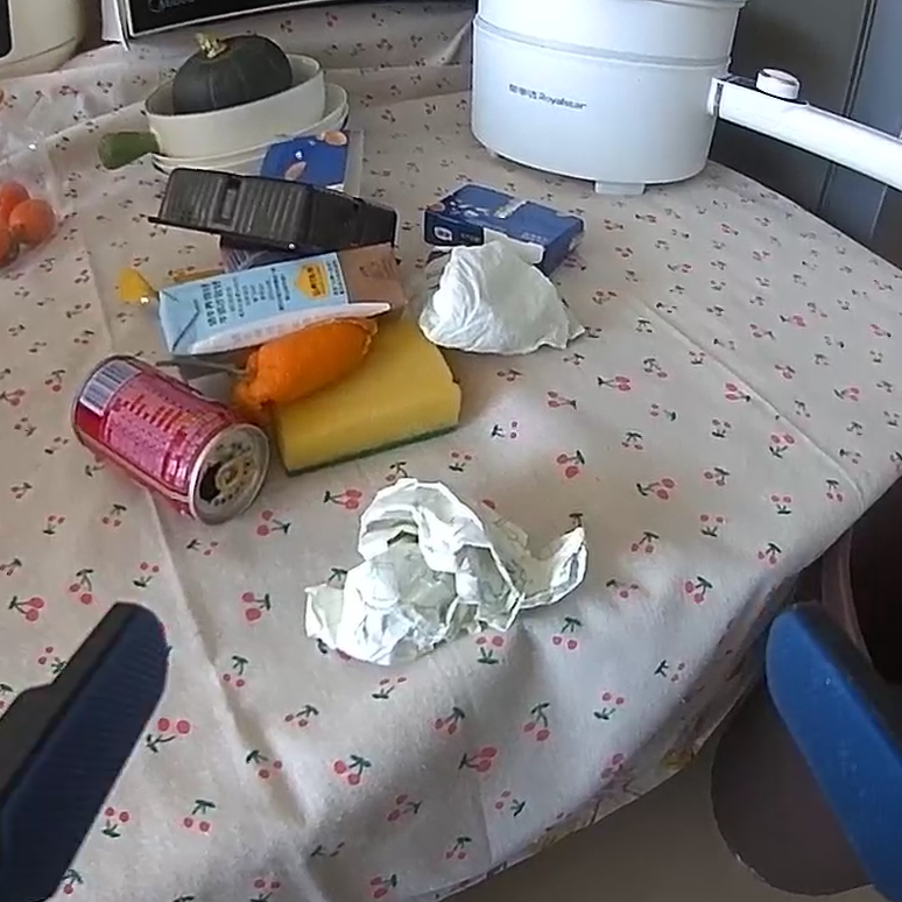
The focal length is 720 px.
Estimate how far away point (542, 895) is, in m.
0.44
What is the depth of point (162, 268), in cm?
45.4
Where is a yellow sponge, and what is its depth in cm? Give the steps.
Location: (379, 399)
Endpoints: (274, 416), (450, 366)
Apparent size = sqrt((450 - 274)**2 + (416 - 366)**2) = 183 px
True size ~ 8.6 cm
Depth = focal length * true size / apparent size = 720 * 8.6 / 183 = 33.8 cm
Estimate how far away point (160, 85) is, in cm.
53.3
